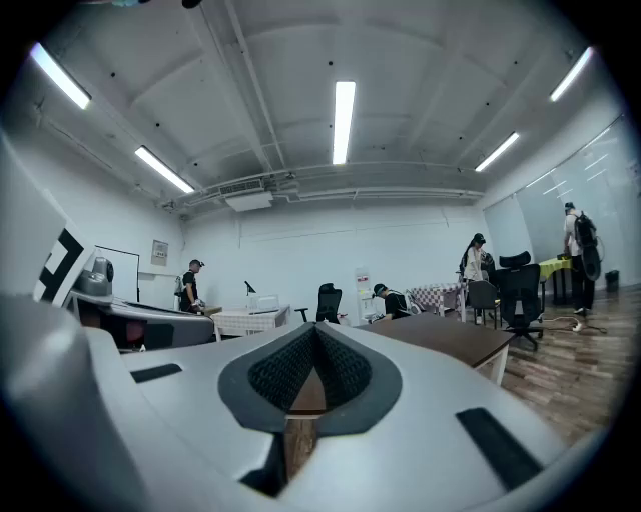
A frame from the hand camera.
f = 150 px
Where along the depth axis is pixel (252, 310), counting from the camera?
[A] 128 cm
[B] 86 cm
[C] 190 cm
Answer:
C
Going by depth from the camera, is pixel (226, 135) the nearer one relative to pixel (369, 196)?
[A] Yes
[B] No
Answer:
A
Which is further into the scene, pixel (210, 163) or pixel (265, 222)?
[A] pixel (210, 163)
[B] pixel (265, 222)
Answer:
B
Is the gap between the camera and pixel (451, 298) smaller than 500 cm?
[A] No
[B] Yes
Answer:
B
